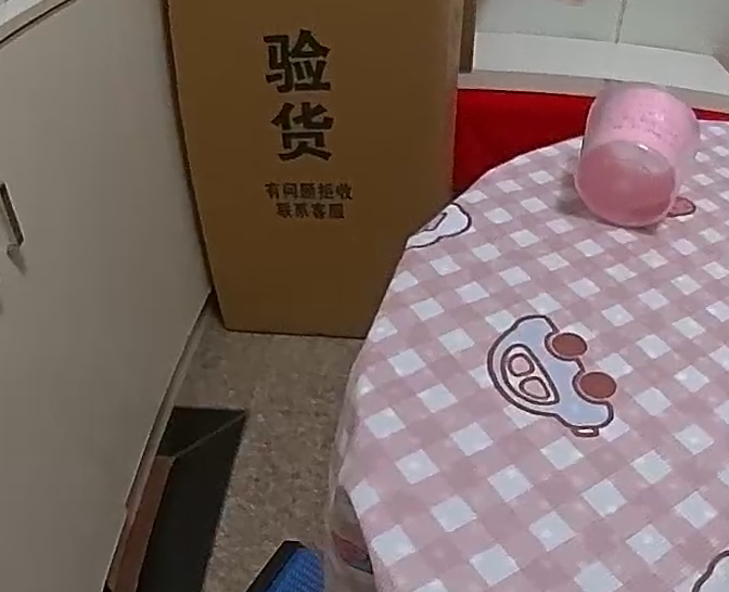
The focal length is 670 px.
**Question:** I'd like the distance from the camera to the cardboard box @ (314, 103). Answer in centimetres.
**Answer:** 103.0 cm

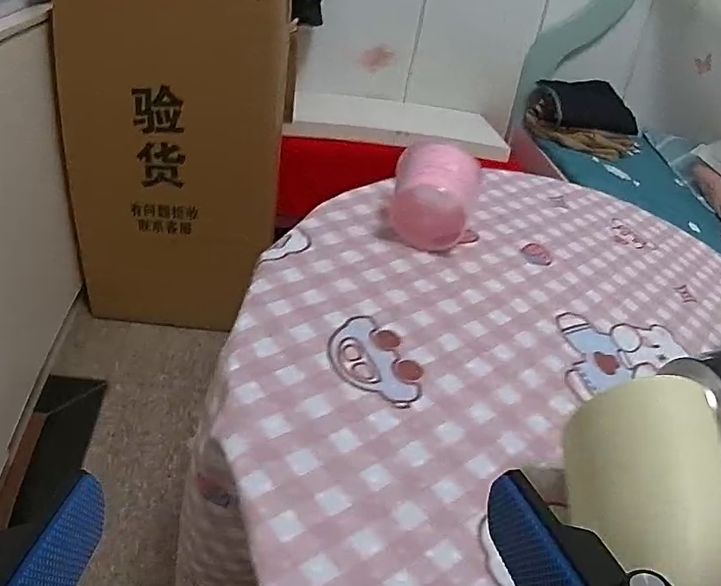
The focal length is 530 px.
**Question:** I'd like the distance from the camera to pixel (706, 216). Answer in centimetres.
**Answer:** 138.2 cm

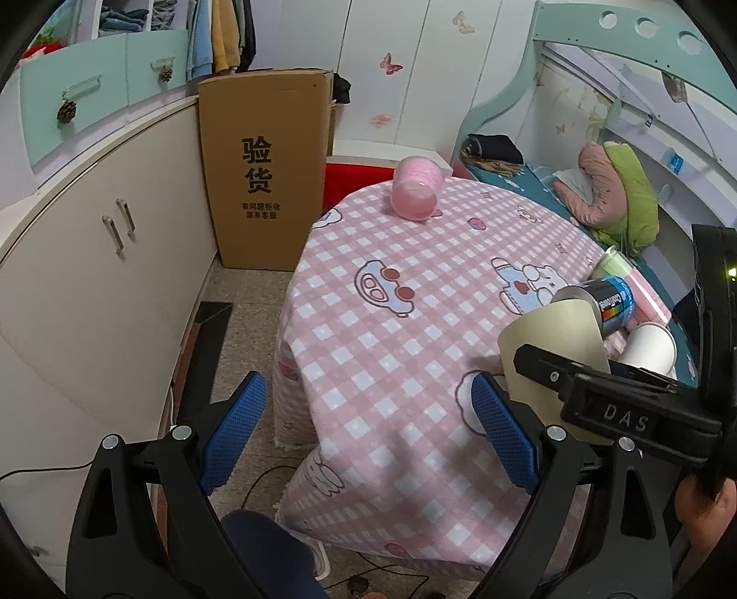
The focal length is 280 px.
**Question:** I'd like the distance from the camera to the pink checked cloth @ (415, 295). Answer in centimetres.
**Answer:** 24.8 cm

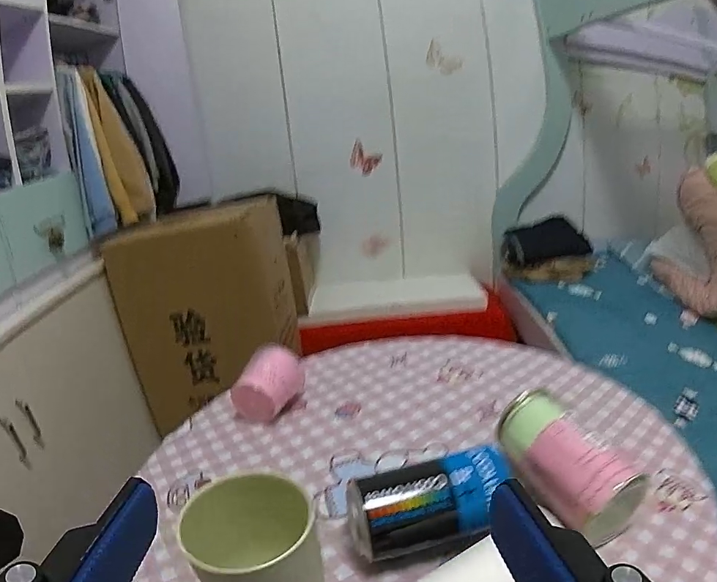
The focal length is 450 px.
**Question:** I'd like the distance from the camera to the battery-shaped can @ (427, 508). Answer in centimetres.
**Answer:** 27.2 cm

